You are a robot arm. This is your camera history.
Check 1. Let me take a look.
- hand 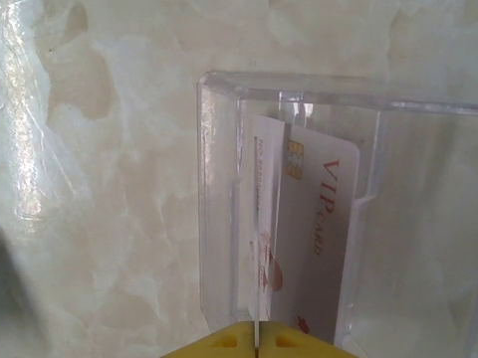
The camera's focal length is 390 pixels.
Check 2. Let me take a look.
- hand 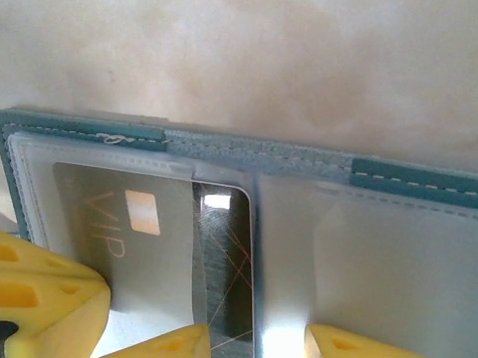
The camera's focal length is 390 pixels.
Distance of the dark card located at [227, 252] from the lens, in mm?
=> Roughly 93mm
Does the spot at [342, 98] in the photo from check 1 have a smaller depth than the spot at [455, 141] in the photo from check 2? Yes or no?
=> No
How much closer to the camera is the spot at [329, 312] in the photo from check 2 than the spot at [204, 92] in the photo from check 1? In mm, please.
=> 58mm
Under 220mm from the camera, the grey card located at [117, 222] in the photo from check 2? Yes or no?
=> Yes
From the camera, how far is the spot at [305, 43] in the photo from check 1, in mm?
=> Roughly 140mm
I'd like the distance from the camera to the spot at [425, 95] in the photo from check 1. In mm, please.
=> Roughly 143mm
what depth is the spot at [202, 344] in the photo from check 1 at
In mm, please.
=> Roughly 77mm
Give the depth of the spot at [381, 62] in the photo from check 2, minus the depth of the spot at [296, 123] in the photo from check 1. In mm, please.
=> -80mm
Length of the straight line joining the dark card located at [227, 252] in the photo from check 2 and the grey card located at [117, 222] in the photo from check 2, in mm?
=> Roughly 32mm
